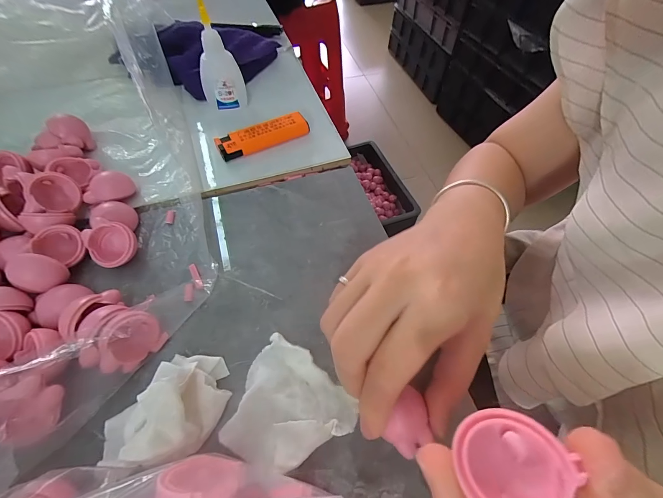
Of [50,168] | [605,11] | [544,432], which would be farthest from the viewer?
[50,168]

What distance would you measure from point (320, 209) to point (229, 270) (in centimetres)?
8.3

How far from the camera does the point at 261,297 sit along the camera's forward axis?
0.207 m

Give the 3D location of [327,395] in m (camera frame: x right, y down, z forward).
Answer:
(-0.002, 0.081, 0.174)

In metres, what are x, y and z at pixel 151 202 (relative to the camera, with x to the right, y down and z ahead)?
(-0.140, -0.036, 0.244)

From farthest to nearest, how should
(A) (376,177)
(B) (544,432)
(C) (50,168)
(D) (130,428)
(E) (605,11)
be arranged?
1. (A) (376,177)
2. (C) (50,168)
3. (E) (605,11)
4. (D) (130,428)
5. (B) (544,432)

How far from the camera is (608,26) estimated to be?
0.624 ft

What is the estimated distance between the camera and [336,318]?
15.9cm

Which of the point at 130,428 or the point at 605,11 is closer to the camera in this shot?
the point at 130,428

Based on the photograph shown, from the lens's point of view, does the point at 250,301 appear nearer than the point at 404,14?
Yes

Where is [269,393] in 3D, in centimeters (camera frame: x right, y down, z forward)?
(-3.4, 7.8, 17.0)

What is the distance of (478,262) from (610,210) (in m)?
0.102

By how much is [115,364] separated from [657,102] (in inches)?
13.06

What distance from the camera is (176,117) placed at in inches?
11.05

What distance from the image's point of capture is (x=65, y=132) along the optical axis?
25.2 cm

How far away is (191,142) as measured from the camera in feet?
0.889

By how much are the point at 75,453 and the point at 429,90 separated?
1.888m

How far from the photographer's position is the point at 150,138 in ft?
0.890

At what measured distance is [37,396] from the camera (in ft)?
0.507

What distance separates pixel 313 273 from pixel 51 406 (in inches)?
6.05

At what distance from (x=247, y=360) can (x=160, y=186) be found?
0.523 ft

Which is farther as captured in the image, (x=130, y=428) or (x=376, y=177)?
(x=376, y=177)

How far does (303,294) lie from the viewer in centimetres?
20.8
